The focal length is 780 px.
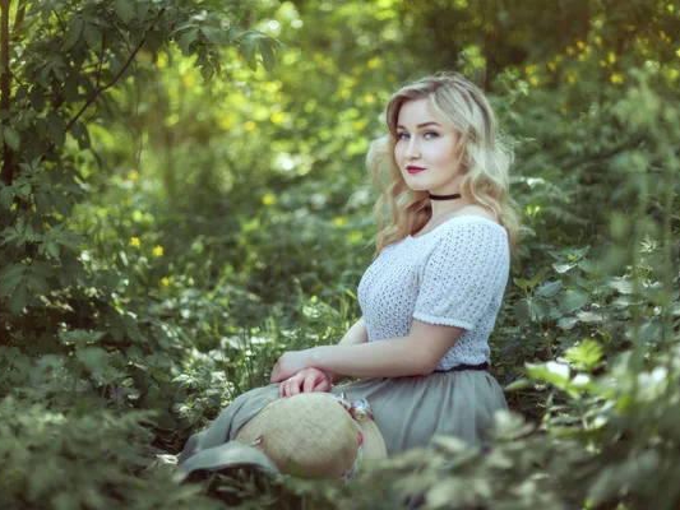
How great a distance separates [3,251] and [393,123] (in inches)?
60.0

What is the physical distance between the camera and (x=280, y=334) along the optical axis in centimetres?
373

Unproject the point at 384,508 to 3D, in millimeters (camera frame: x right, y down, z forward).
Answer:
(93, 525, 1629)

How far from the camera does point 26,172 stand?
2.89 metres

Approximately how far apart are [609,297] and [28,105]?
7.67 feet

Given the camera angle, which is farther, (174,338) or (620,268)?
(174,338)

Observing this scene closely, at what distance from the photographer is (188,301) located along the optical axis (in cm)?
409

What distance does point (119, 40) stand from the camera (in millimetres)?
3157

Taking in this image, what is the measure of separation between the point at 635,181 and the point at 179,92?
5.69 meters

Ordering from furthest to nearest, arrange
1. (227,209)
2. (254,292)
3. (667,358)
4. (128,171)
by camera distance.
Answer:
(128,171) > (227,209) > (254,292) > (667,358)

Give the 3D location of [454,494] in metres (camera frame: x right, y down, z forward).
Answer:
(0.22, 0.46, 1.50)

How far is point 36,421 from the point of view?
1866 millimetres

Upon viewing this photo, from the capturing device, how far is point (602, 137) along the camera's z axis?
156 inches

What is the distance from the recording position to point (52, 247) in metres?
2.71

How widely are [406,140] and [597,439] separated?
1185 millimetres

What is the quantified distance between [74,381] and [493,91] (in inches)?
122

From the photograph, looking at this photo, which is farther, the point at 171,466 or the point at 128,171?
the point at 128,171

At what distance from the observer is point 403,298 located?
2406 mm

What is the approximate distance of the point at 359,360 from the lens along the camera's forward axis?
2369mm

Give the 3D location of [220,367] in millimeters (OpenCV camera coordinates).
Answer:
(-532, 501, 3470)

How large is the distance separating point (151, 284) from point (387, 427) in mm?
2309

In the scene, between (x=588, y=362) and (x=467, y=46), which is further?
(x=467, y=46)

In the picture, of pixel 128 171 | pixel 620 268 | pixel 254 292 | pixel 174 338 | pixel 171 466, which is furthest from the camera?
pixel 128 171
